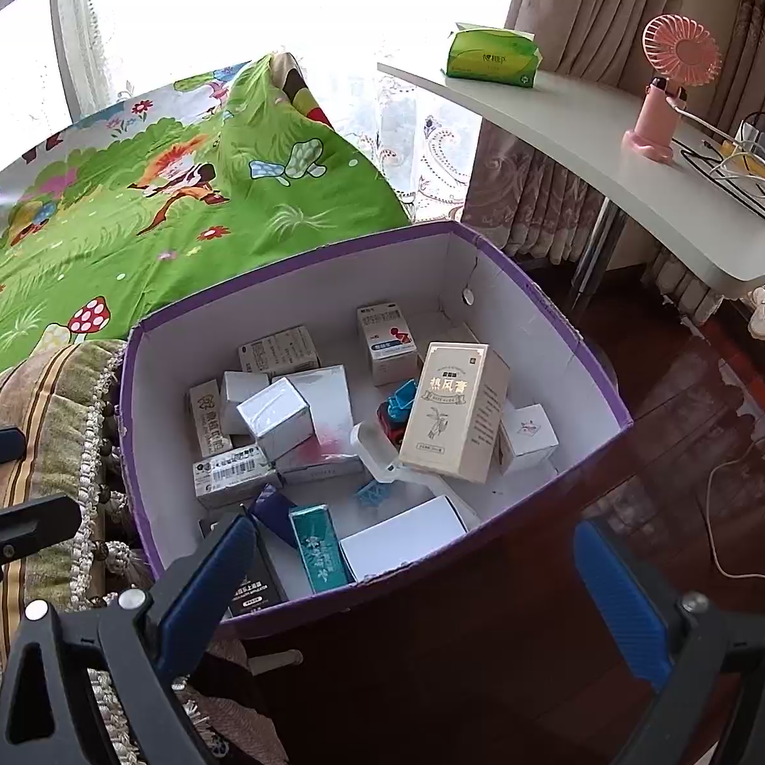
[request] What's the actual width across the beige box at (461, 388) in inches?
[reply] 2.5
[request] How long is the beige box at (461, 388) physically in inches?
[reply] 3.8
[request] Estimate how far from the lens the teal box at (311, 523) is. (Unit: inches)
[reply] 9.7
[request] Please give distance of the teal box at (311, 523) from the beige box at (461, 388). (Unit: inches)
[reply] 5.5
